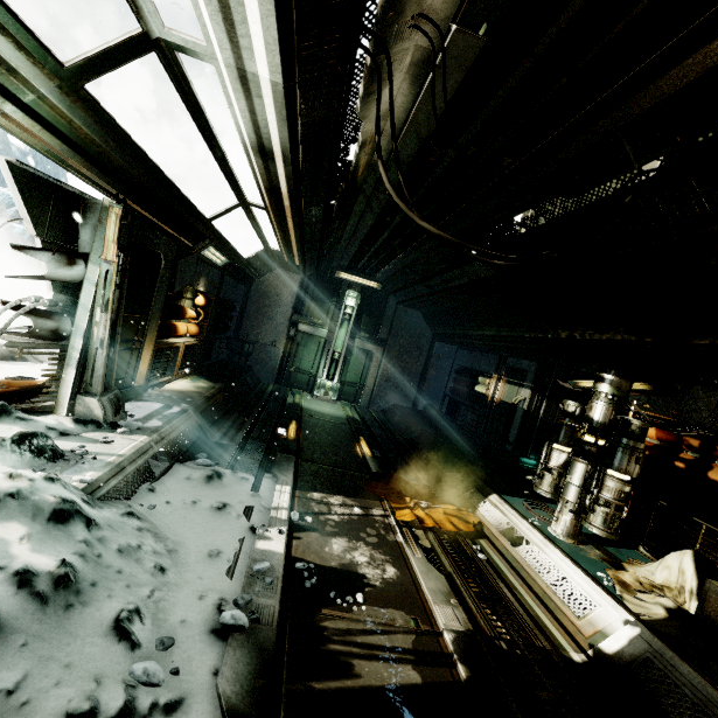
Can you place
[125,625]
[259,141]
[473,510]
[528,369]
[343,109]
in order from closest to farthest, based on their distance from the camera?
1. [125,625]
2. [343,109]
3. [259,141]
4. [473,510]
5. [528,369]

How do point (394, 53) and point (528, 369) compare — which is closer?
point (394, 53)

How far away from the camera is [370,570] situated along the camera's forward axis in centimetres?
403

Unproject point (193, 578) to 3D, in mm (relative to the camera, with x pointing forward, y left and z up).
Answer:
(3116, 1388, -1843)

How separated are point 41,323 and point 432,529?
563 centimetres

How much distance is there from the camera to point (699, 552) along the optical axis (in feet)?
14.5

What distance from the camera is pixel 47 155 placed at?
3.22 meters

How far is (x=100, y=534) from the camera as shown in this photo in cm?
290

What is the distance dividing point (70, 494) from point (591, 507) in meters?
5.70

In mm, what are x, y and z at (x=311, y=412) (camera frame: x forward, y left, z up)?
(10770, 1377, -1563)

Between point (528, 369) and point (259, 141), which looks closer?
point (259, 141)

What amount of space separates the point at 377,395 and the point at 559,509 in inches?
358

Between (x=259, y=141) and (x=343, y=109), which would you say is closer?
(x=343, y=109)

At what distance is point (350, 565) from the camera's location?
13.2ft

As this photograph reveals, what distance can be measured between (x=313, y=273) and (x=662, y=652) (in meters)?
12.4

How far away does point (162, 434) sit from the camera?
509cm

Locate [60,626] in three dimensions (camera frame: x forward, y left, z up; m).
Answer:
(2.18, 1.75, -1.57)

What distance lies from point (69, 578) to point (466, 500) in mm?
5861

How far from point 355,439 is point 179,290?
5.13 metres

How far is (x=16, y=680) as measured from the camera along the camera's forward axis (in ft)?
6.19

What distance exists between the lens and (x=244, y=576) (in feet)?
11.1

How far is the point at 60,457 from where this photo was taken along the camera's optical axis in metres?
3.66

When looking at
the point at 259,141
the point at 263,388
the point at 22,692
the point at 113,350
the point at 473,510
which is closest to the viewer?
the point at 22,692
